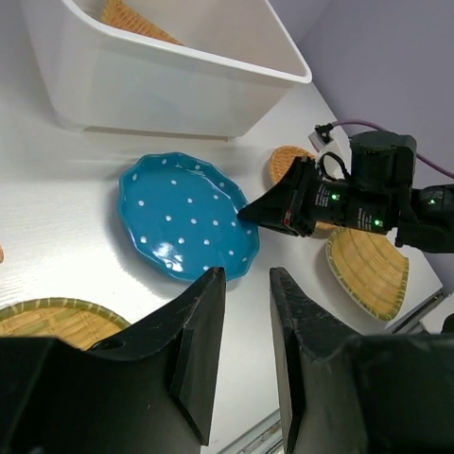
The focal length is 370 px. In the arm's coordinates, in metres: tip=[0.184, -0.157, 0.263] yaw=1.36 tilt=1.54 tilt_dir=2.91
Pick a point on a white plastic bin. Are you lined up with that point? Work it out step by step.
White plastic bin: pixel (111, 78)
Where the gripper would land if lowered vertically: (92, 398)
Error right in the picture ≈ -0.080 m, after correcting for the viewing angle (in raw pixels, the point is right of the landing spot)
Error up in the picture ≈ 0.280 m
Picture right, in the arm's axes = (cos(yaw), sin(yaw)) = (cos(1.36), sin(1.36)) = (0.209, 0.978)
Picture up, in the arm's axes = (-sin(yaw), cos(yaw)) = (-0.978, 0.209)
Move = error right × picture right + error up × picture up = -0.080 × (0.209, 0.978) + 0.280 × (-0.978, 0.209) = (-0.291, -0.020) m
Target = tip + move = (0.184, -0.157) + (-0.291, -0.020) = (-0.107, -0.177) m
Length of the move = √((-0.291)² + (-0.020)²) = 0.292 m
Lined up (within 0.02 m)? 0.292 ≥ 0.02, so no
